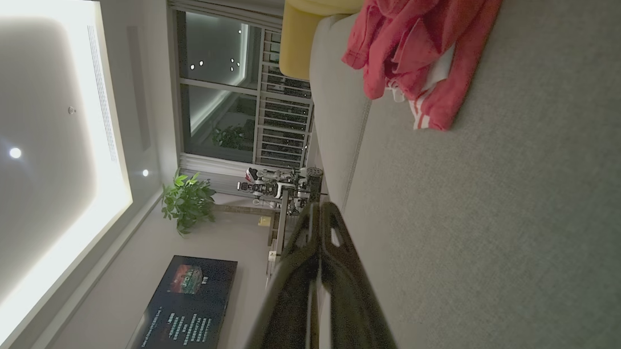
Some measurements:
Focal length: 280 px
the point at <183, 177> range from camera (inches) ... 156.0
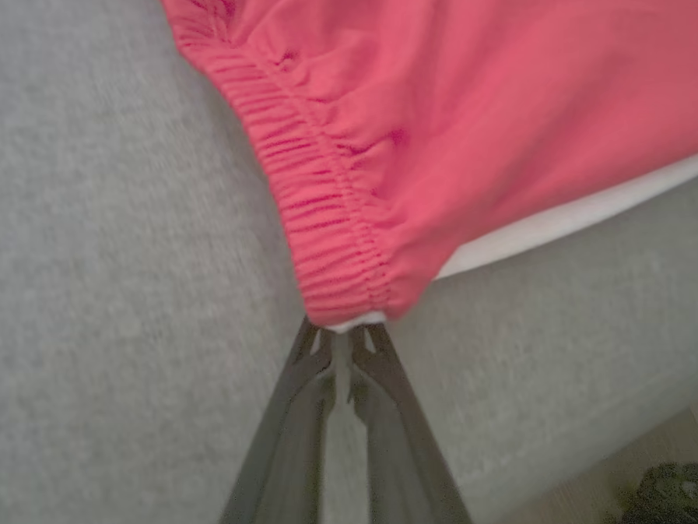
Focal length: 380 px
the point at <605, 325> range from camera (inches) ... 5.3
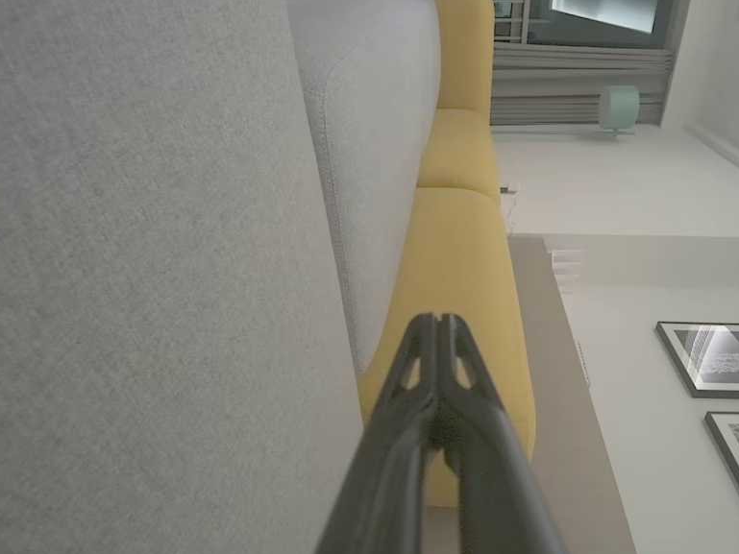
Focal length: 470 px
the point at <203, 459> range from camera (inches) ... 9.5
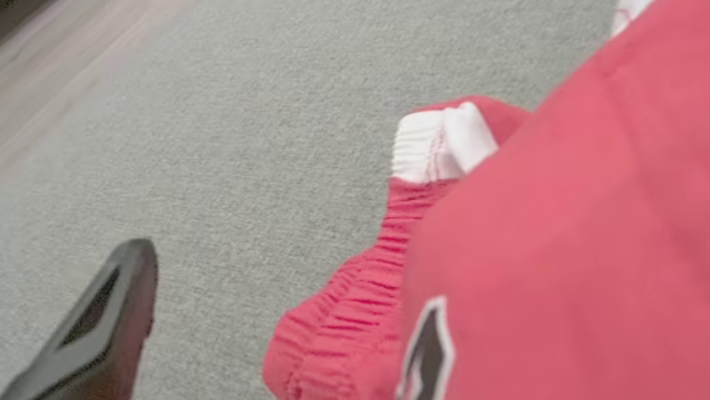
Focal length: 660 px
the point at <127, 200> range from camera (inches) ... 11.9
